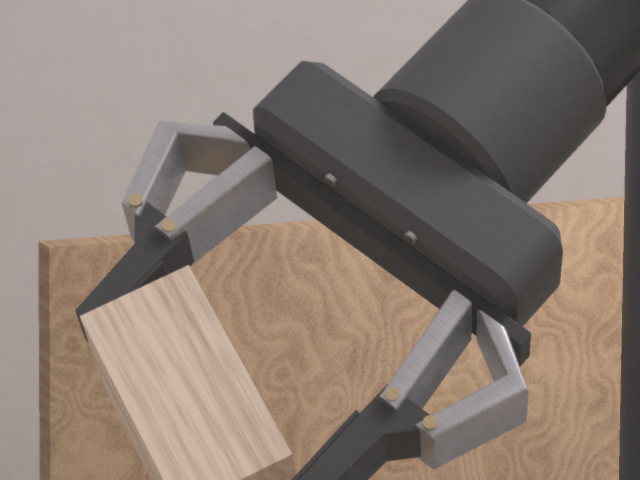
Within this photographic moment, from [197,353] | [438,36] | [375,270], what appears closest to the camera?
[197,353]

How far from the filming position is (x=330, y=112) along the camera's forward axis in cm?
69.0

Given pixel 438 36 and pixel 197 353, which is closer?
pixel 197 353

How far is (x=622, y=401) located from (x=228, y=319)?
43.1cm

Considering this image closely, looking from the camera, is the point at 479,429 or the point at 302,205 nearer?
the point at 479,429

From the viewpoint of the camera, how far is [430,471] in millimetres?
1409

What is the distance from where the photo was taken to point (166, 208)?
0.71 meters

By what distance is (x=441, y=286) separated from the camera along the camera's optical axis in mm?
670

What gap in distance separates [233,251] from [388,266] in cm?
62.7

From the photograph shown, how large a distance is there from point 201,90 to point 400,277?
3.09 metres

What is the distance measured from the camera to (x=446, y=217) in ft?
2.19

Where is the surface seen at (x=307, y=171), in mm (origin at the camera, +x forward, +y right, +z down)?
(693, -4, -23)

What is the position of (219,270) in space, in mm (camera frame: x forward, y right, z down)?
(1308, -63, 19)

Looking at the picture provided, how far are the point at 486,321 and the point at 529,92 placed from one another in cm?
7.9

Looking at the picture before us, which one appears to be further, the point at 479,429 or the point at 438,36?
the point at 438,36

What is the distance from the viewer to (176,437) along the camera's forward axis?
0.63m

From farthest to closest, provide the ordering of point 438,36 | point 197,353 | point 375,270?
1. point 375,270
2. point 438,36
3. point 197,353

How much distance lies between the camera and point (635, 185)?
2.945ft

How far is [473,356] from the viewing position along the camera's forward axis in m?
1.41

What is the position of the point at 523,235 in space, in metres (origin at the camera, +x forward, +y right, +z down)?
(0.663, 0.065, -0.001)

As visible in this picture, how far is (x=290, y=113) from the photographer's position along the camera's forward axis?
2.265 ft

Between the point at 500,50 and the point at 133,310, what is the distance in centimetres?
14.8

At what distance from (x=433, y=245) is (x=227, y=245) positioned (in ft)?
2.12
